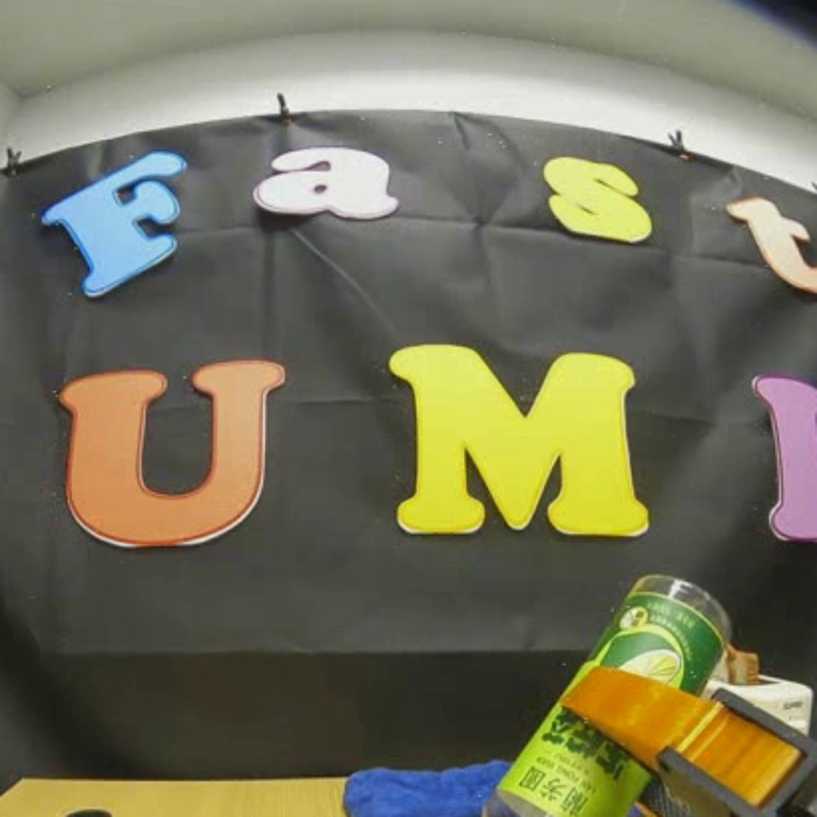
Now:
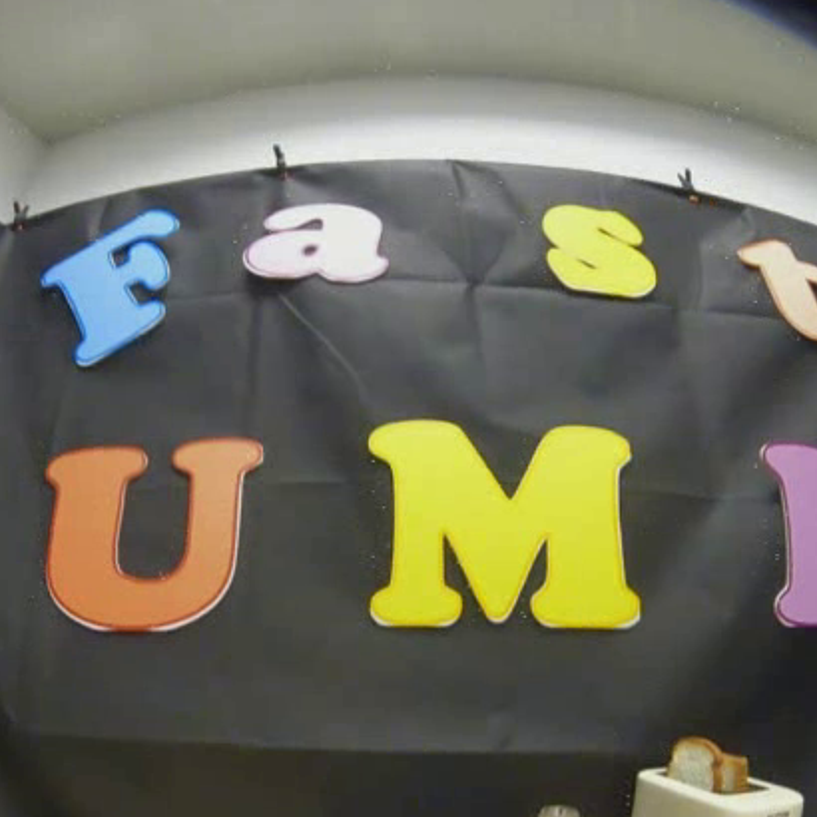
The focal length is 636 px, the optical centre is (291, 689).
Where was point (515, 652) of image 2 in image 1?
[534, 558]
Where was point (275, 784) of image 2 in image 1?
[313, 691]
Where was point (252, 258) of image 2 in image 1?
[262, 195]
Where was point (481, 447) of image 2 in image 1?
[496, 370]
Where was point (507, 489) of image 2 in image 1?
[522, 408]
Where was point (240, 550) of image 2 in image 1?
[266, 465]
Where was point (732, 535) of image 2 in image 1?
[727, 455]
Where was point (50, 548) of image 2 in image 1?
[70, 470]
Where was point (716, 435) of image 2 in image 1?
[710, 367]
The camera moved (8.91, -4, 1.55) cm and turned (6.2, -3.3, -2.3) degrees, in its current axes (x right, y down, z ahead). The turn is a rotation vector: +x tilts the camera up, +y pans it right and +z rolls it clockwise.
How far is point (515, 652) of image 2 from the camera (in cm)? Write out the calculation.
In image 1: (534, 558)
Lens distortion: too large to triangulate
Estimated depth: about 72.7 cm
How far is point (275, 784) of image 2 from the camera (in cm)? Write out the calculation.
In image 1: (313, 691)
Lens distortion: too large to triangulate
Estimated depth: about 76.0 cm
